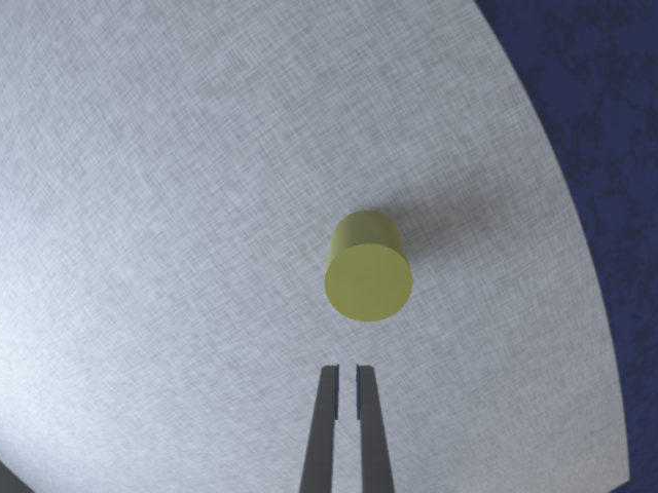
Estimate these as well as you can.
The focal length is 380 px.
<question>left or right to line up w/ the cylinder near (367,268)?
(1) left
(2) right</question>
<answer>(2)</answer>
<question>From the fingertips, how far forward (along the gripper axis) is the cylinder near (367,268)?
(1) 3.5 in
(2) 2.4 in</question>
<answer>(1)</answer>
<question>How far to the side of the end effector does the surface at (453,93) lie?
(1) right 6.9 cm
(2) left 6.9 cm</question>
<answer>(1)</answer>
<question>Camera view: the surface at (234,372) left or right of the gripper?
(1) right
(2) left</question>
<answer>(2)</answer>
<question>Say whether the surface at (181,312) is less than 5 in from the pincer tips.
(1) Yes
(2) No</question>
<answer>(2)</answer>
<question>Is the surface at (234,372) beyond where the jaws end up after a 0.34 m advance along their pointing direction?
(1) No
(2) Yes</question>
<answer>(1)</answer>
